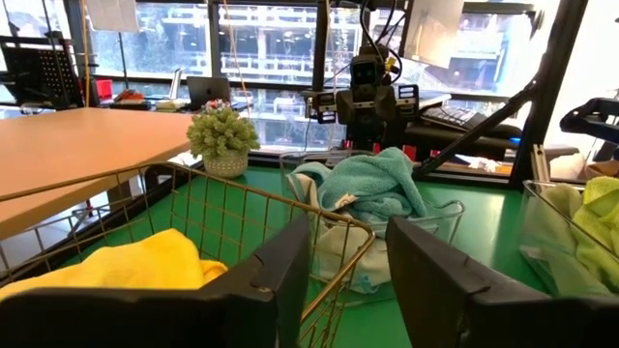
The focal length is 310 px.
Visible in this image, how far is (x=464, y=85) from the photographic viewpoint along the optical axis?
3060 millimetres

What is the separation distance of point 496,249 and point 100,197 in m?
0.70

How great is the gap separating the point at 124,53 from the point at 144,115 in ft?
8.65

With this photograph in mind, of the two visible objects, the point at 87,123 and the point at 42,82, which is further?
the point at 42,82

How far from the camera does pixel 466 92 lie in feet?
10.09

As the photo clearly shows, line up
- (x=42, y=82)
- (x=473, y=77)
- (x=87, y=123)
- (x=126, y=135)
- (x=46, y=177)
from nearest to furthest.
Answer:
(x=46, y=177)
(x=126, y=135)
(x=87, y=123)
(x=42, y=82)
(x=473, y=77)

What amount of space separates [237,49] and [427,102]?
8.718 feet

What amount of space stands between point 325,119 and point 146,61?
3484 millimetres

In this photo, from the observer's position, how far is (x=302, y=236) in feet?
0.29

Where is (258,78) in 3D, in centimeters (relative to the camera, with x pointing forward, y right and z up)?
(329.7, -56.7, 103.8)

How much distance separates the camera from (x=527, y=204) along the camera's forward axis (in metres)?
0.42

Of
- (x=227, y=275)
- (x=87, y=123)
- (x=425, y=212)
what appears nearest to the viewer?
(x=227, y=275)

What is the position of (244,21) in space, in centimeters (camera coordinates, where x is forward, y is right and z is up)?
(314.7, -69.0, 157.2)

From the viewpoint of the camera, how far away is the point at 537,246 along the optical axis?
0.40 metres

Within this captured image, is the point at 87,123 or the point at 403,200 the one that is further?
the point at 87,123

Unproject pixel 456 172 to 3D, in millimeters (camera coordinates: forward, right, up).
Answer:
(747, 344, 11)

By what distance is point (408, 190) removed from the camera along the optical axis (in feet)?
1.21

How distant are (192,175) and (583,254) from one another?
63.4 centimetres

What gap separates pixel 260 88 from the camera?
130.13 inches

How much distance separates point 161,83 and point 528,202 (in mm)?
3702

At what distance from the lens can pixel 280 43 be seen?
10.417ft

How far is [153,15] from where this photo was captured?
3186mm

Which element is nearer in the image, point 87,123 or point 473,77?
point 87,123
